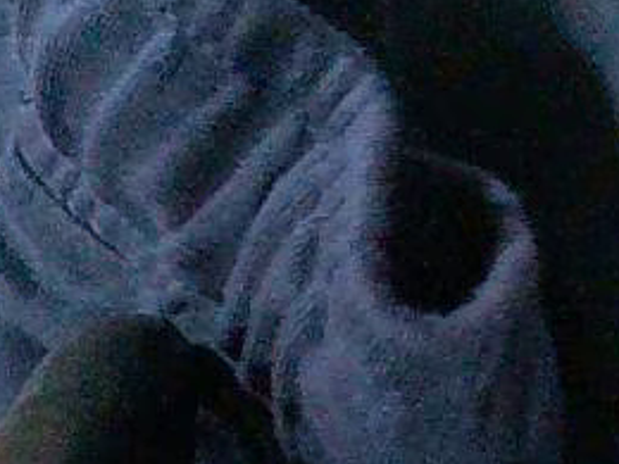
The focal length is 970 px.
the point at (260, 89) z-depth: 8.6 cm
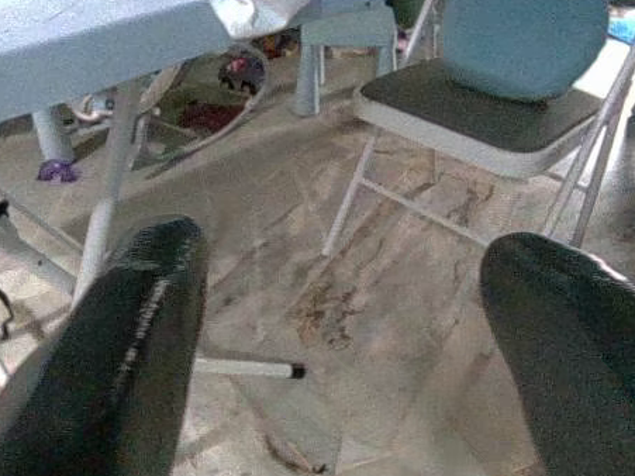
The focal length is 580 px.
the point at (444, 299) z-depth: 120.4 cm
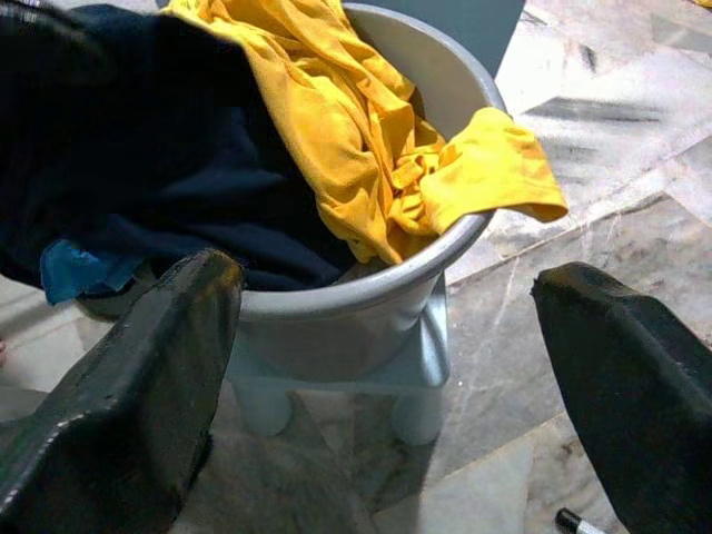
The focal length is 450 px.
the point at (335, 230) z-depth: 31.8 cm
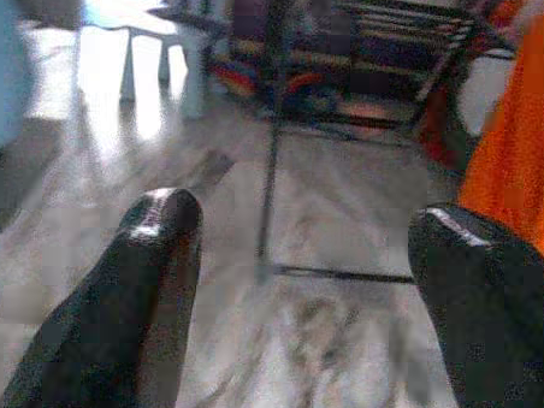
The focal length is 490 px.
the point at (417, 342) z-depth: 106.7 cm
